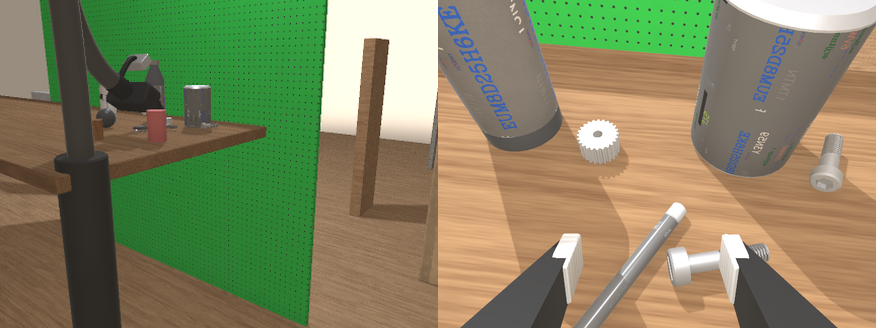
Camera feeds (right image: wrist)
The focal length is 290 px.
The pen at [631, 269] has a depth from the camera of 149 millimeters.
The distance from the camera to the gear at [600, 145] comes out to 190 millimeters.
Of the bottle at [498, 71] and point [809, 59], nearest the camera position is point [809, 59].
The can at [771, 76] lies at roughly 131 millimeters from the camera.
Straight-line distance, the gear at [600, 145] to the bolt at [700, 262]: 97 millimeters.
